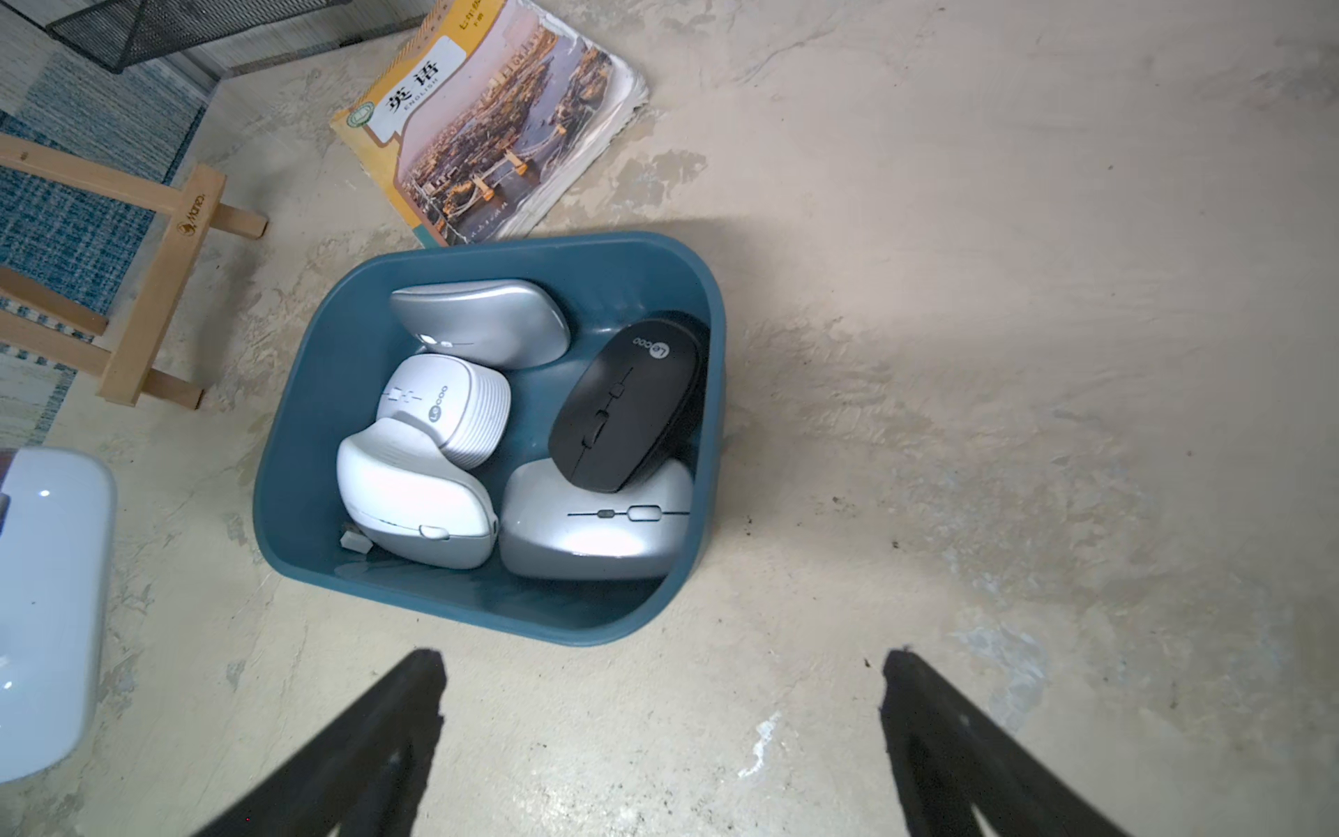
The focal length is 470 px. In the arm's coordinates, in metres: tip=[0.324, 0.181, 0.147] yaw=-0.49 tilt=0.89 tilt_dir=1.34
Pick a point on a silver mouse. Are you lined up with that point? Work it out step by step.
Silver mouse: at (574, 533)
Going straight down, the gripper lands at: (753, 647)
Gap right in the image ≈ -0.077 m
Gap up in the image ≈ 0.047 m
Image right, in the arm's axes = (cos(yaw), sin(yaw)) = (cos(-0.49), sin(-0.49)) = (0.882, -0.471)
Image up, in the arm's axes = (-sin(yaw), cos(yaw)) = (0.471, 0.882)
Move = gap right × image right + gap up × image up = -0.077 × (0.882, -0.471) + 0.047 × (0.471, 0.882) = (-0.046, 0.078) m
Goal = tip + move = (0.324, 0.181) + (-0.046, 0.078) = (0.278, 0.259) m
Distance to move = √((-0.046)² + 0.078²) = 0.091 m
Lined up (within 0.02 m)? 0.091 ≥ 0.02, so no
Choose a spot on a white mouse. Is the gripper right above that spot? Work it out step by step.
White mouse: at (420, 507)
Going straight down, the gripper lands at: (753, 647)
Gap right in the image ≈ -0.159 m
Gap up in the image ≈ 0.060 m
Image right, in the arm's axes = (cos(yaw), sin(yaw)) = (cos(-0.49), sin(-0.49)) = (0.882, -0.471)
Image up, in the arm's axes = (-sin(yaw), cos(yaw)) = (0.471, 0.882)
Move = gap right × image right + gap up × image up = -0.159 × (0.882, -0.471) + 0.060 × (0.471, 0.882) = (-0.112, 0.128) m
Goal = tip + move = (0.324, 0.181) + (-0.112, 0.128) = (0.212, 0.309) m
Distance to move = √((-0.112)² + 0.128²) = 0.170 m
Lined up (within 0.02 m)? 0.170 ≥ 0.02, so no
